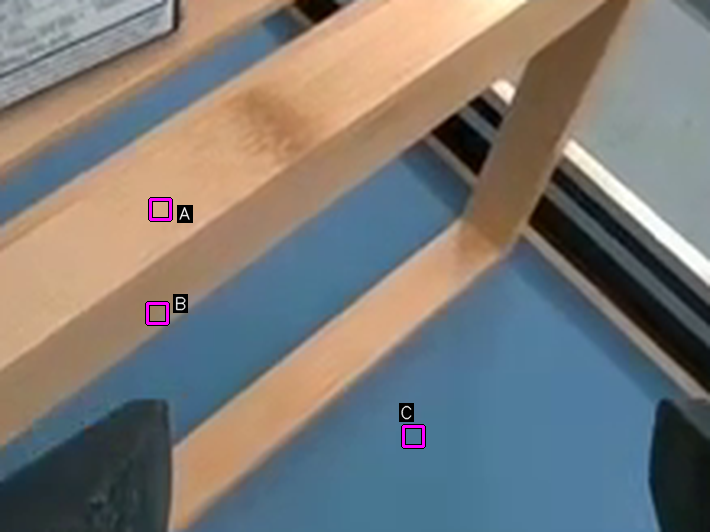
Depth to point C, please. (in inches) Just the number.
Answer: 13.3
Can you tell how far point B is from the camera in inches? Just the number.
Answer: 7.1
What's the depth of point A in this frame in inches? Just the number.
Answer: 6.7
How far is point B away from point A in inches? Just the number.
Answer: 0.8
